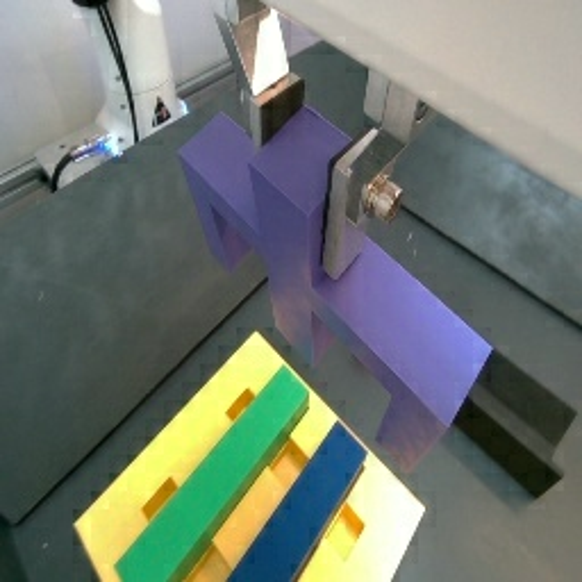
how far between point (101, 301) and point (57, 223)
I need it in cm.

7.8 centimetres

Tell me the distance between the camera and point (321, 533). I need it in cm.

30.6 centimetres

camera to point (101, 301) distance pls
I need it in cm.

41.4 centimetres

